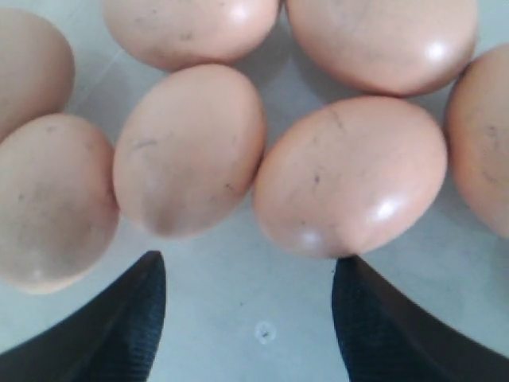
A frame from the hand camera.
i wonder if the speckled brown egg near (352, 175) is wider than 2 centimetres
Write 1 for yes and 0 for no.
1
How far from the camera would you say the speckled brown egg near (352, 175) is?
I'd estimate 4 inches.
